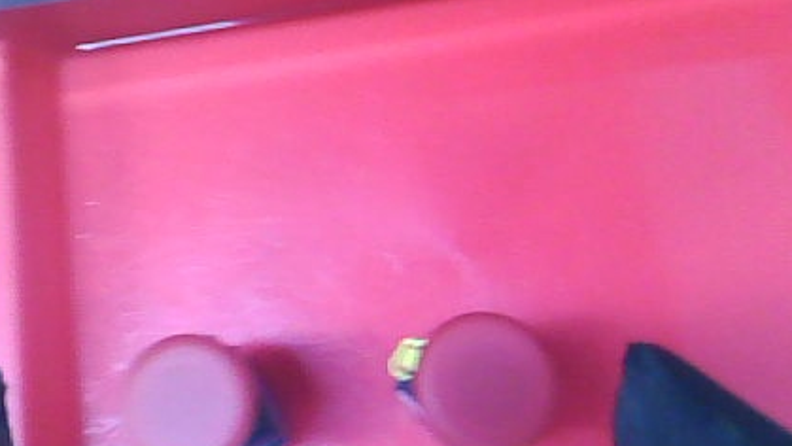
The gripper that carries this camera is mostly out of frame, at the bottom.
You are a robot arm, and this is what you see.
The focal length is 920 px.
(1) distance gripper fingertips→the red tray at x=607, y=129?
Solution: Around 24.0 centimetres to the red tray.
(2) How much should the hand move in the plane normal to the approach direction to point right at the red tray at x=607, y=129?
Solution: Move 10.5 centimetres to the right and 2.9 centimetres down.
